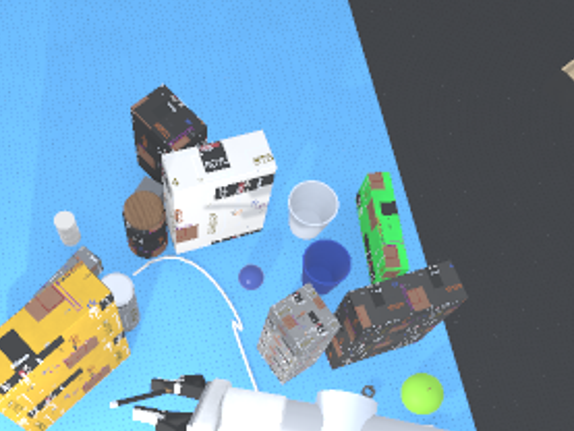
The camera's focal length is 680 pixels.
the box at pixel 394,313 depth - 91.5 cm
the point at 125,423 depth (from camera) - 100.4 cm
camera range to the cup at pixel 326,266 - 115.7 cm
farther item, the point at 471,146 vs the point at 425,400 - the point at 471,146
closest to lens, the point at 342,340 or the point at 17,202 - the point at 342,340
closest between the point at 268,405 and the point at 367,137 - the point at 268,405
